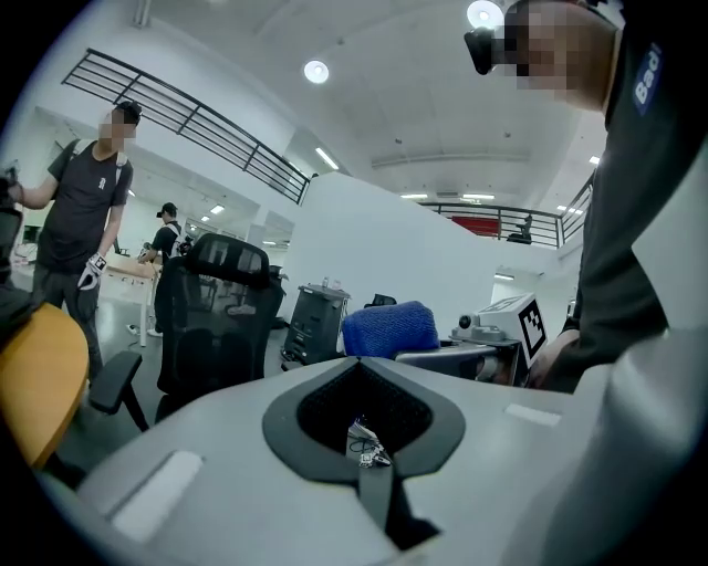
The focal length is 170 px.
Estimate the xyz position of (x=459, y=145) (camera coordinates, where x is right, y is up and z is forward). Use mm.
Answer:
(2835, 3628, 3455)

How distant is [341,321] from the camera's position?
80.82 inches

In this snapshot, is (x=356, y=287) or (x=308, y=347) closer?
(x=308, y=347)

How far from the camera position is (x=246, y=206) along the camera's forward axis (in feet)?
10.290

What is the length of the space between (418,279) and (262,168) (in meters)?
3.724

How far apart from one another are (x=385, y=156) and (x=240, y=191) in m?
4.434

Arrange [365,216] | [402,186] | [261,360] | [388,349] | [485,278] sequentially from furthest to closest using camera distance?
[402,186] > [365,216] > [485,278] > [261,360] > [388,349]

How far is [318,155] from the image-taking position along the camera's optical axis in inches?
165.88

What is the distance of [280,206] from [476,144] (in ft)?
17.389

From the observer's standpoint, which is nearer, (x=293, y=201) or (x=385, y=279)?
(x=385, y=279)

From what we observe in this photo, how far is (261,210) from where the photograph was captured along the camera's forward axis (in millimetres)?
3035

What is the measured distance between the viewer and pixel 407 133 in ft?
12.019

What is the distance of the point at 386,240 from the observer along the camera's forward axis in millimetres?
2354

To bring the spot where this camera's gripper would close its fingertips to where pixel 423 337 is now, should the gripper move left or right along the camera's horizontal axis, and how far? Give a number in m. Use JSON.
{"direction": "right", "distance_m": 0.053}

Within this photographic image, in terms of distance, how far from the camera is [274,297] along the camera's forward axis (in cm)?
76.2

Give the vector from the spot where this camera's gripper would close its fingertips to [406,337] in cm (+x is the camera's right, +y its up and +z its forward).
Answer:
(3.6, -0.1, 3.0)

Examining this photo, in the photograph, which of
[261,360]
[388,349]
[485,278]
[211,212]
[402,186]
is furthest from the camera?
[402,186]

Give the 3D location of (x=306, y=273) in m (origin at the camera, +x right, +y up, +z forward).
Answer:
(-0.924, 0.052, 3.011)

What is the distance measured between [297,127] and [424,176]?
13.715 feet

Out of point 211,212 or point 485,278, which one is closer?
point 485,278

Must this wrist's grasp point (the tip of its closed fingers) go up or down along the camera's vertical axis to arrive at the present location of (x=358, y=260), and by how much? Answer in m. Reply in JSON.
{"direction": "up", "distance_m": 0.297}

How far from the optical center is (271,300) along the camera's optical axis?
75.0cm

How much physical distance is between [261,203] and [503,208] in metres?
5.083

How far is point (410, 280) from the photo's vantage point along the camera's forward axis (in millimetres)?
2069

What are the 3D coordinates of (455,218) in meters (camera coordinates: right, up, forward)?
(2.231, 1.321, 3.361)

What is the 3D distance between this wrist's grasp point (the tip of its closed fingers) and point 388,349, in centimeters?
3.2

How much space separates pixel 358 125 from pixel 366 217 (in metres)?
3.529
